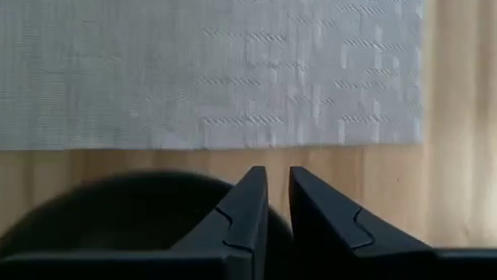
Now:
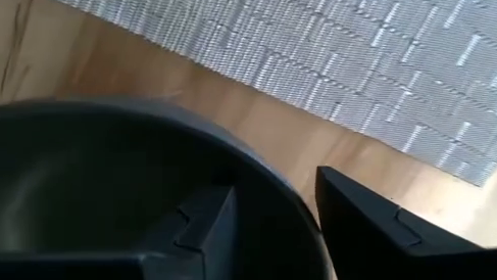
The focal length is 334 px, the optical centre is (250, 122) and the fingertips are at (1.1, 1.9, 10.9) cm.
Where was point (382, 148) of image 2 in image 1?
[323, 149]
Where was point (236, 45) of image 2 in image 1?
[179, 125]
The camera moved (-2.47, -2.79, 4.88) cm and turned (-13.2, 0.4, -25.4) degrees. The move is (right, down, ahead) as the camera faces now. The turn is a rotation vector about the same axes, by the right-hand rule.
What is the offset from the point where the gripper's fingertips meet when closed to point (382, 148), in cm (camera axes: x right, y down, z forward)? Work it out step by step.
Match in image 1: (323, 149)
Lens distortion: small
Corrected for the turn = (323, 149) rotated by (13.2, -0.4, 25.4) degrees = (319, 102)
Disparity in x = 319 - 382 = -63 px
Pixels from centre = 319 - 250 = 69 px
Depth = (focal length × move right - pixels from centre × move ahead) / disparity = (334 × (-2.47) - 69 × 4.88) / (-63) = (-824.98 - 336.72) / (-63) = -1161.7 / (-63) = 18.4 cm
Right of the camera = (x - centre x) × depth / focal length = (382 - 250) × 18.4 / 334 = 7.3 cm
Down from the camera = (y - centre y) × depth / focal length = (148 - 122) × 18.4 / 334 = 1.4 cm
Offset = (right, down, depth) - fingertips = (7.3, 1.4, 18.4) - (1.1, 1.9, 10.9) = (6.2, -0.5, 7.5) cm
Between the fingers? no
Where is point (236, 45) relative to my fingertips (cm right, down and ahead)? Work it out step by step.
Match in image 1: (179, 125)
Lens distortion: small
Corrected for the turn = (179, 125) rotated by (13.2, -0.4, 25.4) degrees = (197, 16)
Disparity in x = 197 - 236 = -39 px
Pixels from centre = 197 - 250 = -53 px
Depth = (focal length × move right - pixels from centre × move ahead) / disparity = (334 × (-2.47) - (-53) × 4.88) / (-39) = (-824.98 - (-258.64)) / (-39) = -566.34 / (-39) = 14.5 cm
Right of the camera = (x - centre x) × depth / focal length = (236 - 250) × 14.5 / 334 = -0.6 cm
Down from the camera = (y - centre y) × depth / focal length = (45 - 122) × 14.5 / 334 = -3.3 cm
Offset = (right, down, depth) - fingertips = (-0.6, -3.3, 14.5) - (1.1, 1.9, 10.9) = (-1.7, -5.2, 3.6) cm
Between the fingers? no
